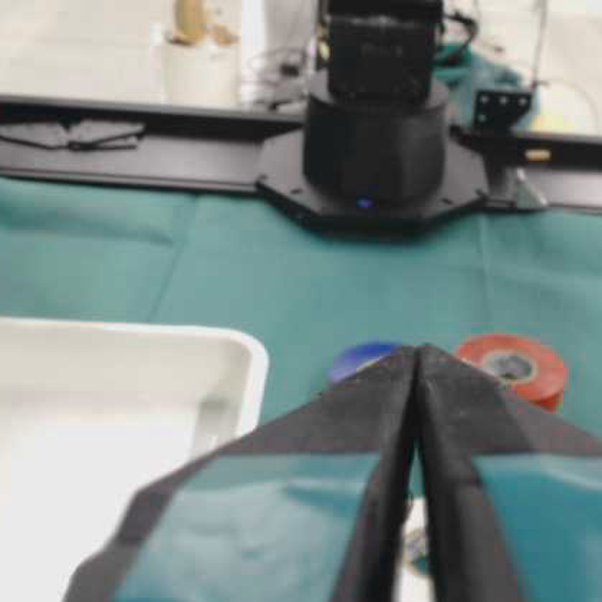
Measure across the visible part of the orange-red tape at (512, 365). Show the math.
Physical span ≈ 7.2 cm
Opposite edges: (468, 339), (565, 387)
Span in pixels = √((565 − 468)² + (387 − 339)²) = 108 px
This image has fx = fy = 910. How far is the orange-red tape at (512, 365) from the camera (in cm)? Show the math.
Distance = focal length × physical span ÷ span in pixels = 910 × 7.2 ÷ 108 = 60.7 cm
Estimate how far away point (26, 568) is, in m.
0.44
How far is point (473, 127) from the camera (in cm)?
95.2
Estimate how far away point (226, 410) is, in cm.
55.4
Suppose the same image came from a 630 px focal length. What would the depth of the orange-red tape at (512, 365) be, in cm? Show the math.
Distance = focal length × physical span ÷ span in pixels = 630 × 7.2 ÷ 108 = 42.0 cm
